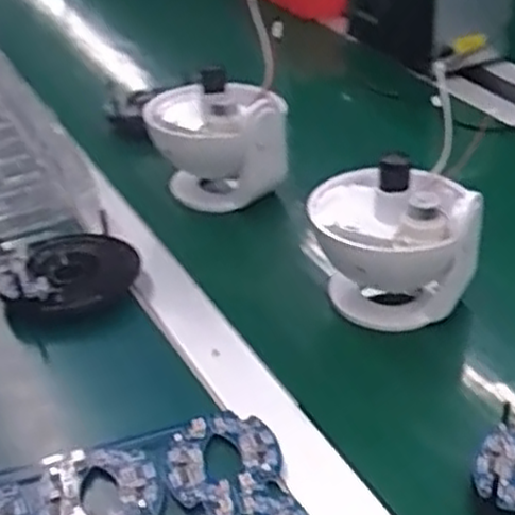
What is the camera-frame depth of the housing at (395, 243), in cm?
58.7
